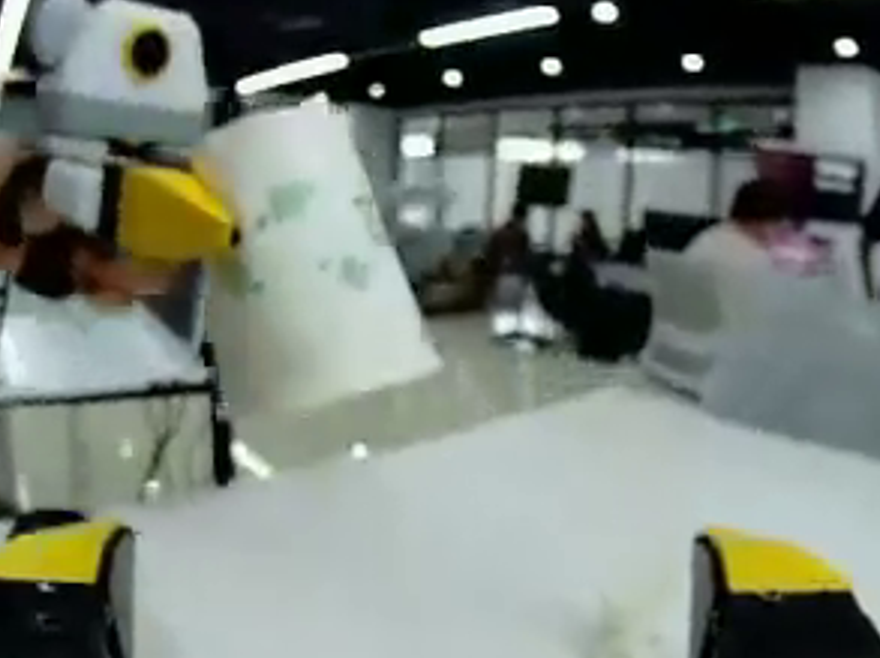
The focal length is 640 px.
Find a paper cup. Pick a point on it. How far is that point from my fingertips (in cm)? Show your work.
Where the fingertips would meet: at (455, 517), depth ≈ 12.8 cm
Paper cup: at (316, 322), depth ≈ 16.7 cm
Forward = object depth - fingertip depth = 16.7 - 12.8 = 3.9 cm
Right of the fingertips ≈ -3.4 cm
Down from the fingertips ≈ -3.8 cm
Total distance = sqrt(forward^2 + right^2 + down^2) = sqrt(3.9^2 + (-3.4)^2 + (-3.8)^2) = 6.4 cm
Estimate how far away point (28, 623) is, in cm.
6.9
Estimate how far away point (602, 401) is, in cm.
120.2
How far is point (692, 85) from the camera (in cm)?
504.2
